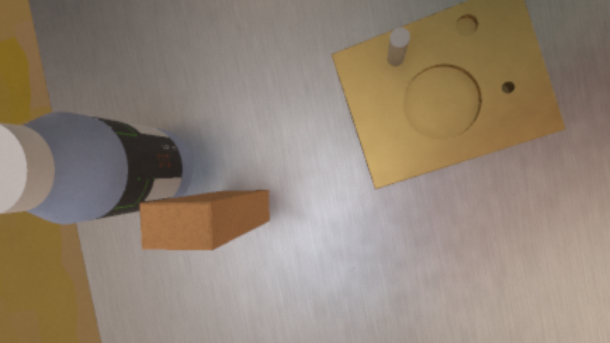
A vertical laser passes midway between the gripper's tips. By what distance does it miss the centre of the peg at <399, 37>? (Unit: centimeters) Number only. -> 13.2
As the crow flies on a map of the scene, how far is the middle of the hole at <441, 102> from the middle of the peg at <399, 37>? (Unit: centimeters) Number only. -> 3.0
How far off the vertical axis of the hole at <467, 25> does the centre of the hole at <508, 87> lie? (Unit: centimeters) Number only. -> 3.4
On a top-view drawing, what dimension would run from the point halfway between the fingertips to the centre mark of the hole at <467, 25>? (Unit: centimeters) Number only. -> 15.7
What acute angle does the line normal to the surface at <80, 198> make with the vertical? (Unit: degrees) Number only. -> 69
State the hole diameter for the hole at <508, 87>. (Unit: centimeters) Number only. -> 0.5
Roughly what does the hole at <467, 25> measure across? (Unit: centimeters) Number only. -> 1.0
